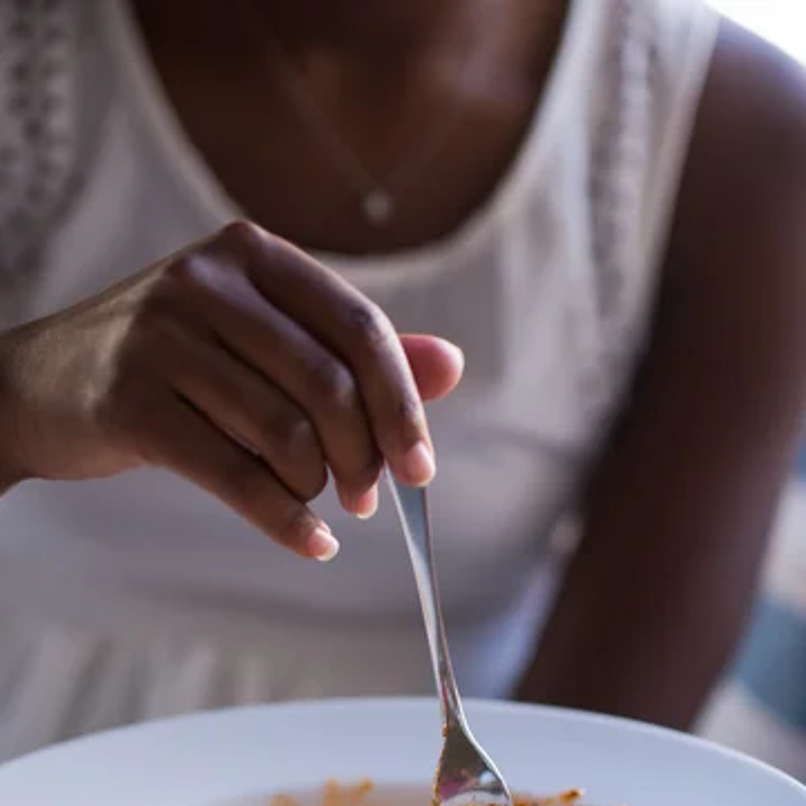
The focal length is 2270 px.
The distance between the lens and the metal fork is 68.4 centimetres.
